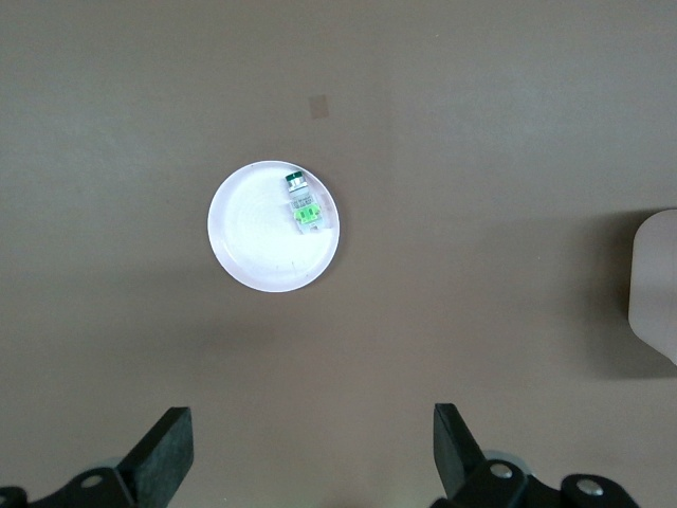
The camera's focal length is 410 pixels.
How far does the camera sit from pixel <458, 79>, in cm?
55 cm
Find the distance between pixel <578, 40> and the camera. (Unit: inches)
21 in
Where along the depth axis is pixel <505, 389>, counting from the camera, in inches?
25 in
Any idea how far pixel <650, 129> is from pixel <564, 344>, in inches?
13 in
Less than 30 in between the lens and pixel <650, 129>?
yes
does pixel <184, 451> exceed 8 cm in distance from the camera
yes
